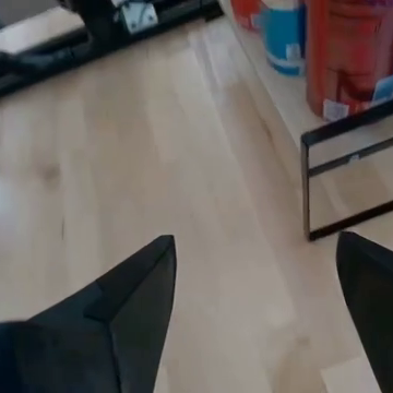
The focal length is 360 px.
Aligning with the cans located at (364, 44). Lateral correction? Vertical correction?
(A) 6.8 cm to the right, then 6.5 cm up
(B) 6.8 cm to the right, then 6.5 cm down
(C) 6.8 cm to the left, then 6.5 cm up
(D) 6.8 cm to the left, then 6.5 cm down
(A) 6.8 cm to the right, then 6.5 cm up
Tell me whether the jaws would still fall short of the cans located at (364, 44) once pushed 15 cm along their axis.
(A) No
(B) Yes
(A) No
